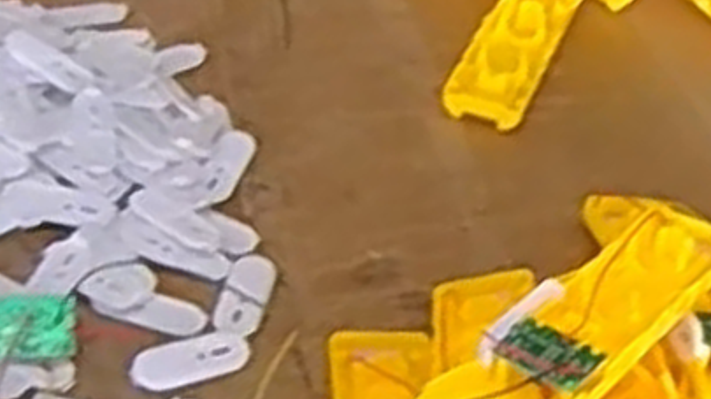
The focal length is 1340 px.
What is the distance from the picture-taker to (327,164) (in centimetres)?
67.1

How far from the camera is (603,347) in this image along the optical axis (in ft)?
1.601

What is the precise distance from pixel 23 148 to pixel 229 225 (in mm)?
102

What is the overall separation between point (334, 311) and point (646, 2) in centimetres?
32.4

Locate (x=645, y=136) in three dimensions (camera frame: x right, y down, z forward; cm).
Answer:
(15.3, -3.3, 70.8)

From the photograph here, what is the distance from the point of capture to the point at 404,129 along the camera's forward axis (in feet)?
2.290

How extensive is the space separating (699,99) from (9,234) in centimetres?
38.1

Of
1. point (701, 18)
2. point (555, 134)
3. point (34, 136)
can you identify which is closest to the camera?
point (34, 136)

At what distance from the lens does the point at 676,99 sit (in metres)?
0.741

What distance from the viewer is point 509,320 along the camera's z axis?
0.497 meters

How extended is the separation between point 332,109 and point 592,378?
272mm

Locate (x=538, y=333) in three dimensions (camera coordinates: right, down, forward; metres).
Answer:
(0.067, 0.049, 0.491)

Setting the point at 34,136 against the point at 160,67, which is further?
the point at 160,67

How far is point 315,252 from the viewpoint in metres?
0.621

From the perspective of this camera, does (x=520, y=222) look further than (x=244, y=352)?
Yes

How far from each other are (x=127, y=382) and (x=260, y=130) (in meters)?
0.178

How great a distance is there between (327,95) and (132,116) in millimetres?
112

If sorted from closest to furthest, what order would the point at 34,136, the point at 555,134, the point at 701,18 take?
the point at 34,136
the point at 555,134
the point at 701,18

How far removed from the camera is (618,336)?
1.624 ft

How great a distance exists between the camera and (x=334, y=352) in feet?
1.847

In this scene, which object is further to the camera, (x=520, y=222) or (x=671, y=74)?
(x=671, y=74)

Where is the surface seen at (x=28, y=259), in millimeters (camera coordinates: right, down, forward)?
(-142, 26, 581)

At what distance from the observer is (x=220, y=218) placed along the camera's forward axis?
62.2cm
